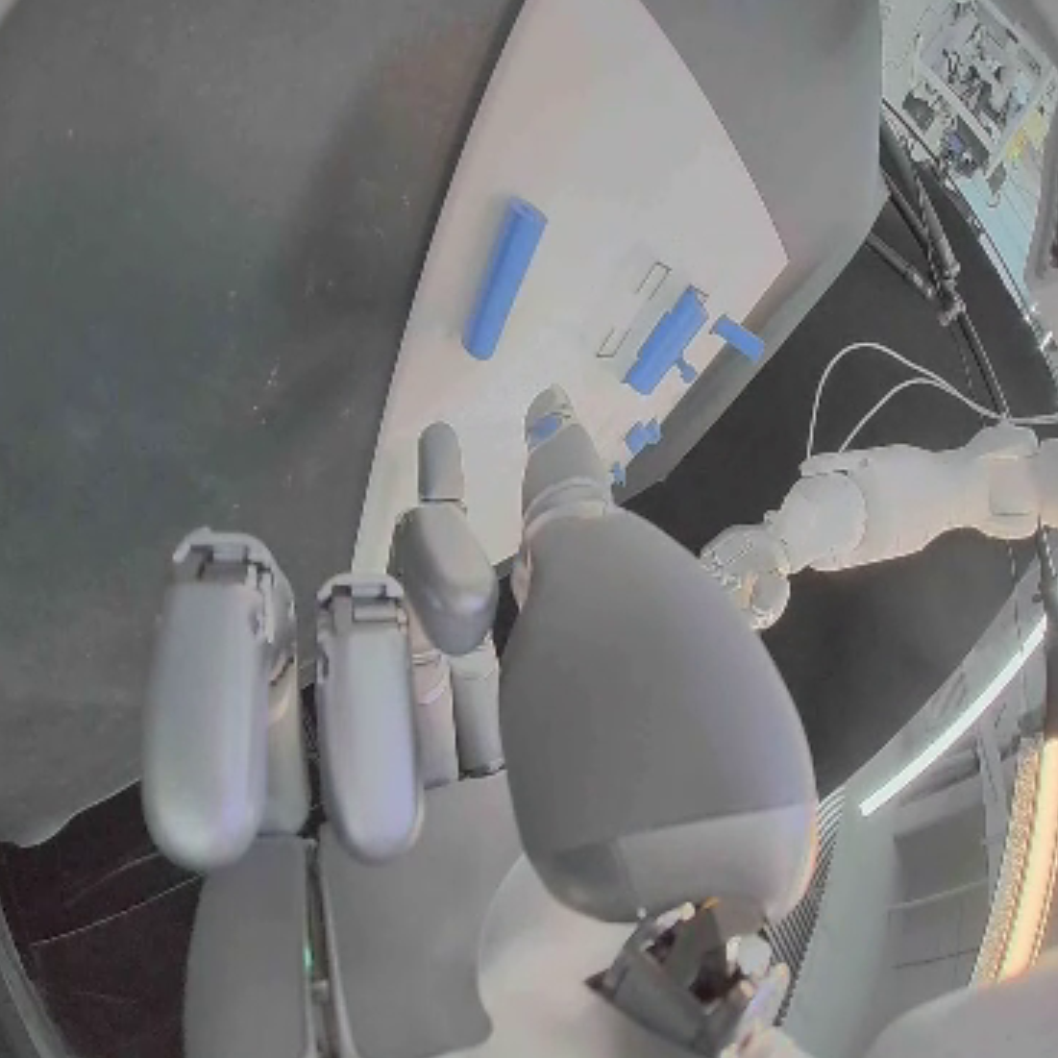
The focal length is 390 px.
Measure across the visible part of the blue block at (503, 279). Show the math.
Actual span: about 5.2 cm
Opposite edges: (477, 355), (530, 205)
Apparent span = sqrt((530 - 477)^2 + (355 - 205)^2) = 159 px
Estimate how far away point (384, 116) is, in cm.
7.6
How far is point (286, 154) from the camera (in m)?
0.068
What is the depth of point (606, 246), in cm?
15.8
